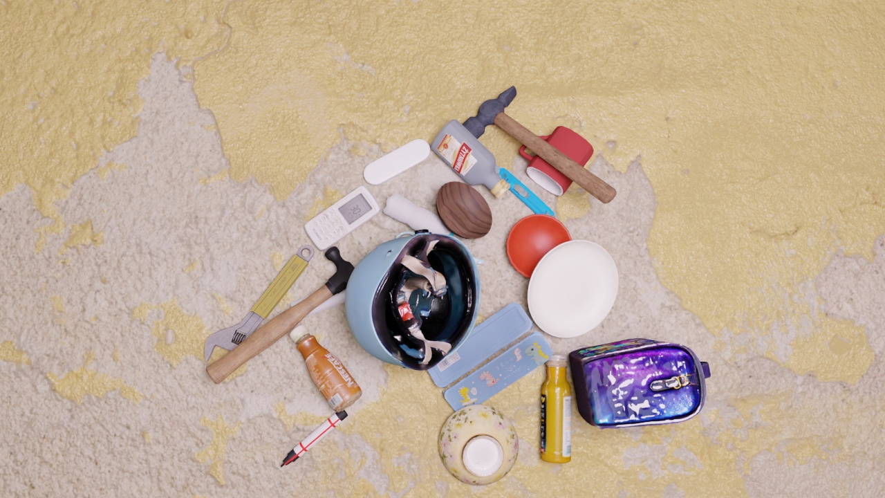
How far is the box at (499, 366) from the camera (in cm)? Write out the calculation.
Edge pixels: (443, 397), (539, 332)
True span across the line of sight ~ 20.5 cm
Apparent span = sqrt((539 - 443)**2 + (397 - 332)**2) = 116 px
Focal length ~ 630 px
Distance from the camera = focal length * true span / apparent span = 630 * 20.5 / 116 = 111.3 cm
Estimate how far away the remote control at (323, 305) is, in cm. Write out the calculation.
Edge pixels: (291, 306), (345, 295)
True span across the line of sight ~ 10.0 cm
Apparent span = sqrt((345 - 291)**2 + (306 - 295)**2) = 55 px
Distance from the camera = focal length * true span / apparent span = 630 * 10.0 / 55 = 114.5 cm
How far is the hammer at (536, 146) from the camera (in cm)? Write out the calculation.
Edge pixels: (500, 93), (608, 203)
True span across the line of sight ~ 27.2 cm
Apparent span = sqrt((608 - 500)**2 + (203 - 93)**2) = 154 px
Distance from the camera = focal length * true span / apparent span = 630 * 27.2 / 154 = 111.3 cm
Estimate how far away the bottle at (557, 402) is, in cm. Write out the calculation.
Edge pixels: (555, 354), (555, 463)
True span across the line of sight ~ 19.4 cm
Apparent span = 463 - 354 = 109 px
Distance from the camera = focal length * true span / apparent span = 630 * 19.4 / 109 = 112.1 cm
